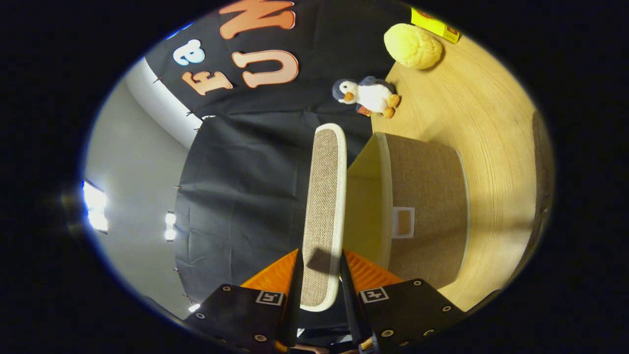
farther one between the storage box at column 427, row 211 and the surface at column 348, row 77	the surface at column 348, row 77
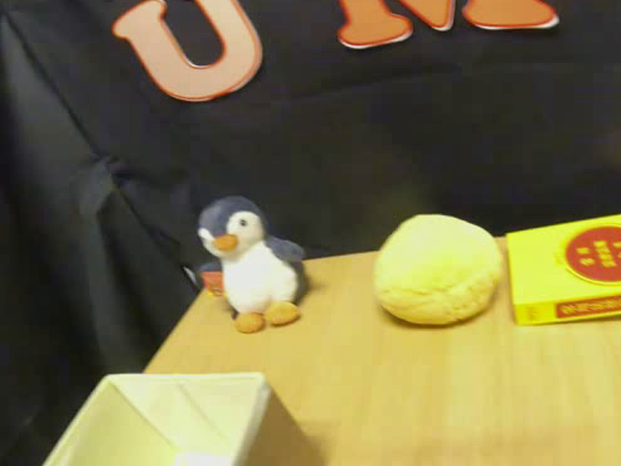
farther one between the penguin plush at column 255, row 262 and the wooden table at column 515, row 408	the penguin plush
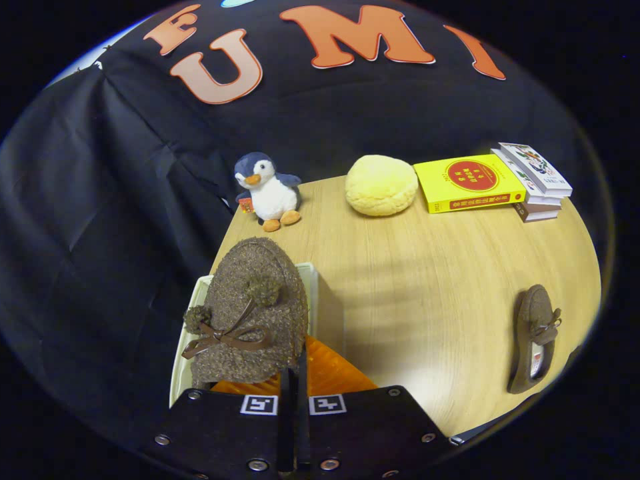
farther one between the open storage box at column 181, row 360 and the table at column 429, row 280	the table
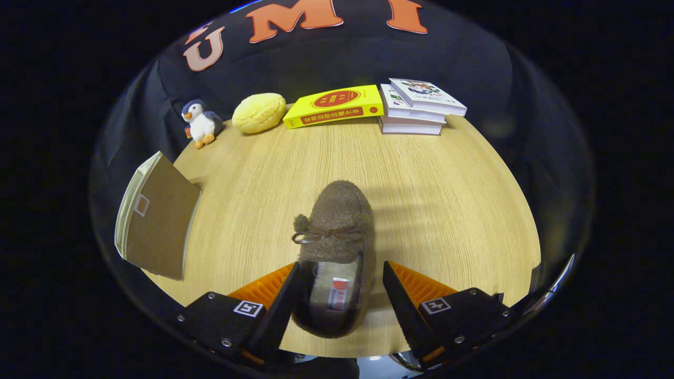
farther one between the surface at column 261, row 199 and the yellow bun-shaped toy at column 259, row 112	the yellow bun-shaped toy at column 259, row 112
